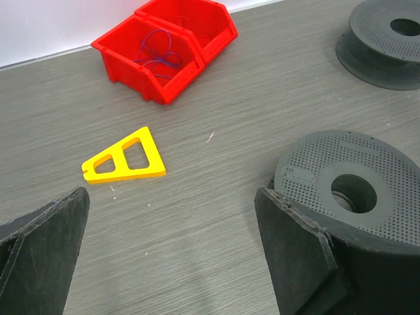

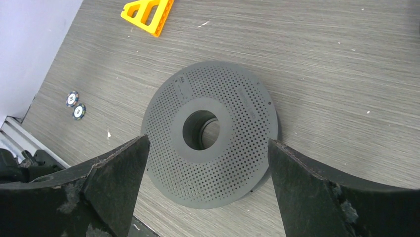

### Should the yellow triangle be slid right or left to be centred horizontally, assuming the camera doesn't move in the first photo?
right

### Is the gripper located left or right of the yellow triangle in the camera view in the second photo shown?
right

